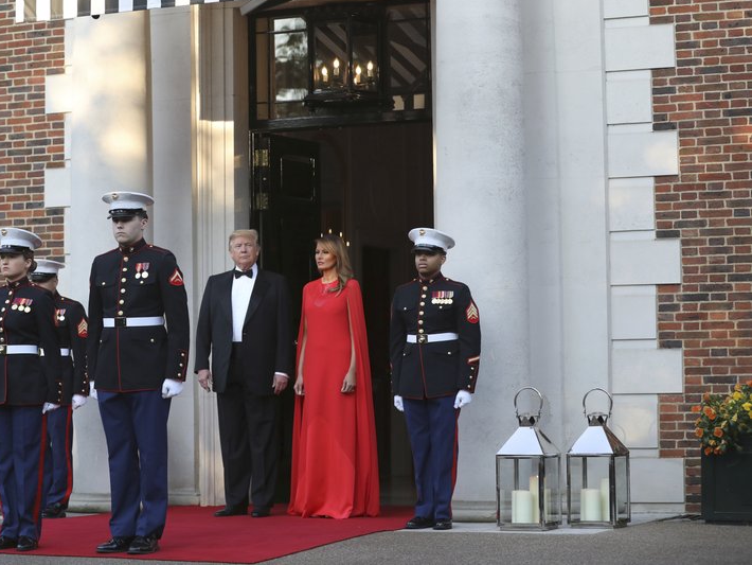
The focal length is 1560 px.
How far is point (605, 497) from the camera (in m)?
9.25
